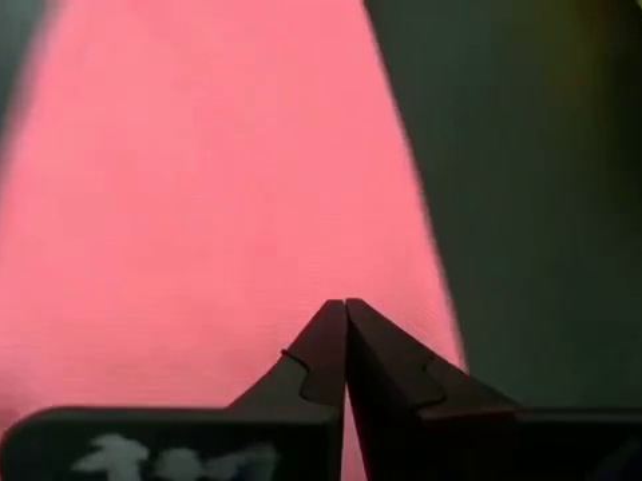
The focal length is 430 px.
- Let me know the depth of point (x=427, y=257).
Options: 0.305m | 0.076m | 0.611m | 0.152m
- 0.152m
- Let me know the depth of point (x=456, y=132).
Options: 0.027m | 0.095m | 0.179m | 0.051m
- 0.179m
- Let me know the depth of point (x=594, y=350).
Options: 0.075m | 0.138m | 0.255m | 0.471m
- 0.138m
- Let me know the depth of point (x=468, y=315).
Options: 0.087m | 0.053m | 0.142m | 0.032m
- 0.142m
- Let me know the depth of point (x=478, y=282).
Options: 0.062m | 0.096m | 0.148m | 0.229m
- 0.148m
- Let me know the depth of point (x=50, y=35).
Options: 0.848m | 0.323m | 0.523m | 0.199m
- 0.199m
